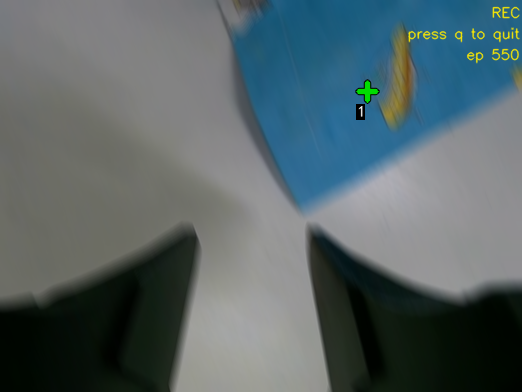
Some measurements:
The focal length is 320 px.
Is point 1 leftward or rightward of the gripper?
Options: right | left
right
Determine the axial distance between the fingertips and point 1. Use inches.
4 inches.
